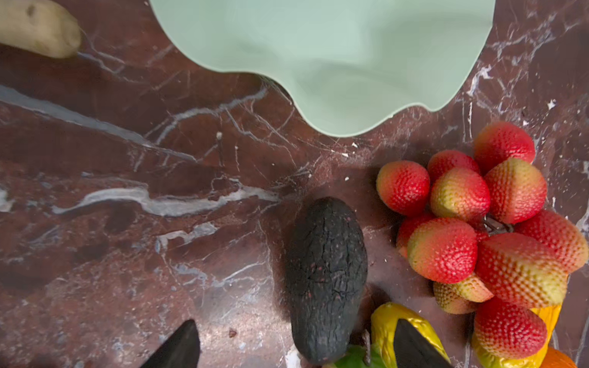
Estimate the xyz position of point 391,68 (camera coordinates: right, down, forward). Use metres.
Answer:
(0.069, -0.076, 0.184)

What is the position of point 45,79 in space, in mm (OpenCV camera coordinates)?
(-136, -53, 142)

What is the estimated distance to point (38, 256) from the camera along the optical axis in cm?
13.9

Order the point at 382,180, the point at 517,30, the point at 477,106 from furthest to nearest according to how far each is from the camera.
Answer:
the point at 517,30 > the point at 477,106 > the point at 382,180

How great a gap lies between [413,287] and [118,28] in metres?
0.27

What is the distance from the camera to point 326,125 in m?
0.13

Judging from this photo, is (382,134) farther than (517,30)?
No

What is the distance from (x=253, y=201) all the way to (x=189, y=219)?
1.65 inches

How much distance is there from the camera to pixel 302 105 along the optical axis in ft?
0.41

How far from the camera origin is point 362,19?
199 mm

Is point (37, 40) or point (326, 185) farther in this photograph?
point (326, 185)

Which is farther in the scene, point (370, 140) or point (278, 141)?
point (370, 140)

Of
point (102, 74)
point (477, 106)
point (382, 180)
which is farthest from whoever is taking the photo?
point (477, 106)

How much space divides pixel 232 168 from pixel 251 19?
9.3 cm

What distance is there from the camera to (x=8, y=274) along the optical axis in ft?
0.44

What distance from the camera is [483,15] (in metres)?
0.17

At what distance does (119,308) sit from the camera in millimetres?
150

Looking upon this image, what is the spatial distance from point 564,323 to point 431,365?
1.173 feet

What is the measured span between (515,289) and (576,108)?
0.30 m

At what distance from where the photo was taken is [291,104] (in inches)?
7.34

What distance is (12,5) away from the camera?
112 mm

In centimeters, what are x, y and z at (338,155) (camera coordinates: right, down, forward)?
(3.3, -2.0, 19.8)
